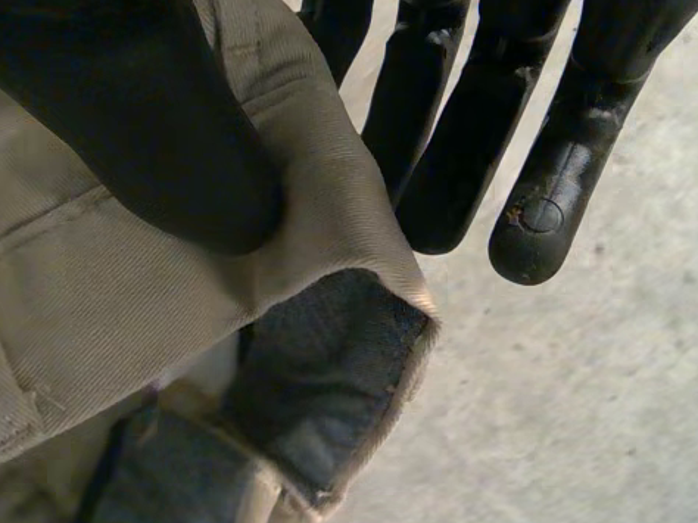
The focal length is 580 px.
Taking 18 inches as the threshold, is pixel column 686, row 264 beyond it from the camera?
Yep.
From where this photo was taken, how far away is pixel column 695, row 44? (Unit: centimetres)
Roughly 69.3 centimetres.
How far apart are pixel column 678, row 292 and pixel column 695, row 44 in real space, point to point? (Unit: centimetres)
Roughly 29.8 centimetres.
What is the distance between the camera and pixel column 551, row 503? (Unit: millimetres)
Roughly 703 millimetres.
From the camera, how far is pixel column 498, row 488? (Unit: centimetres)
Roughly 71.3 centimetres.
